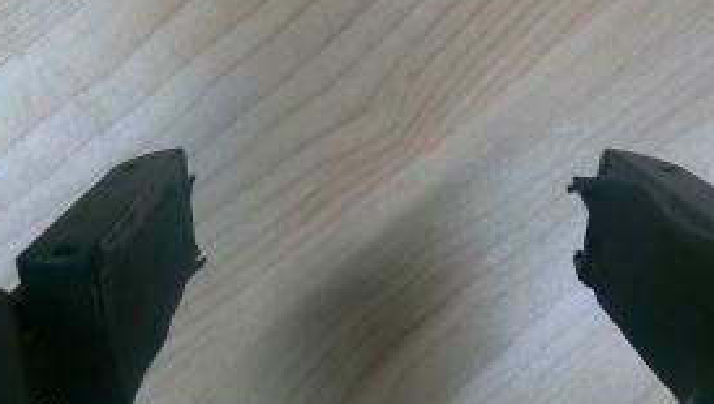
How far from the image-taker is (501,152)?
14.5 centimetres

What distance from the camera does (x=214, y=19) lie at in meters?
0.147

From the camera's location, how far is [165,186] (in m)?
0.094

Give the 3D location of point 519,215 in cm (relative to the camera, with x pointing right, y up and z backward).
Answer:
(4.1, -0.3, -14.3)

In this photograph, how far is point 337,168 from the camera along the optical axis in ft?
0.470

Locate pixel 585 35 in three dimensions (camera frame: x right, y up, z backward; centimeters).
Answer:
(6.0, 4.4, -15.0)

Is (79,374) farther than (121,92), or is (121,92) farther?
(121,92)

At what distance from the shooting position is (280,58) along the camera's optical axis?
5.76 inches

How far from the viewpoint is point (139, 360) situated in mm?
83

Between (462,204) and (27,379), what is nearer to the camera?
(27,379)

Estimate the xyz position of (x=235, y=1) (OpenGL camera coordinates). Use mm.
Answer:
(-32, 53, -148)

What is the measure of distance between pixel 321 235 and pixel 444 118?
43 millimetres

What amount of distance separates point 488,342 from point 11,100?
135 mm

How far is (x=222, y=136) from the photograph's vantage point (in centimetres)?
14.3

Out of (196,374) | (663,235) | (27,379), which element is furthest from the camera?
(196,374)

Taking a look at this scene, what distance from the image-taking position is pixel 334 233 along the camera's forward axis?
0.141 meters

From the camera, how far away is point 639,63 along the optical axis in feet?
0.489

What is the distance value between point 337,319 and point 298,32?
0.074 metres

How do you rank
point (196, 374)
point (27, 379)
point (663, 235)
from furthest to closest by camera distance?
point (196, 374) > point (663, 235) > point (27, 379)

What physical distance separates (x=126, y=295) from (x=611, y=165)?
83 millimetres

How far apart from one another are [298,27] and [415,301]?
0.251 feet

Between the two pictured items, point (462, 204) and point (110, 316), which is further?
point (462, 204)

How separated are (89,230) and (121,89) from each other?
78 millimetres
